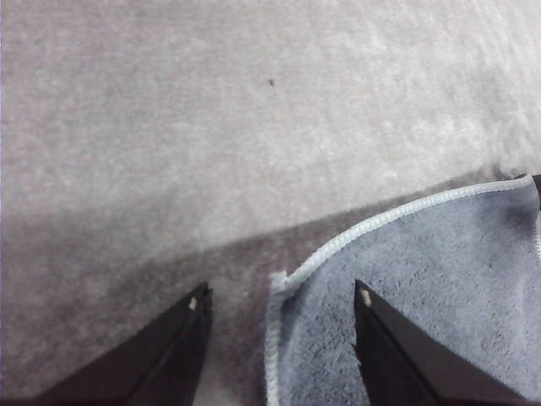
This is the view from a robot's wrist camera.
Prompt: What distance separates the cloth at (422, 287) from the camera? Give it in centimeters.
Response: 19.7 cm

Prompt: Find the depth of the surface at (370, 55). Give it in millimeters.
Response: 219 mm

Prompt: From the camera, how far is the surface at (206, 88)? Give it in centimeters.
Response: 14.9 cm

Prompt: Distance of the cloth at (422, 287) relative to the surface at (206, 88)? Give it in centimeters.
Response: 14.2 cm

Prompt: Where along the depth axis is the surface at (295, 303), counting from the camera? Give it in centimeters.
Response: 14.6 cm

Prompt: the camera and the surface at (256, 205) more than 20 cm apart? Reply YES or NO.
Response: NO

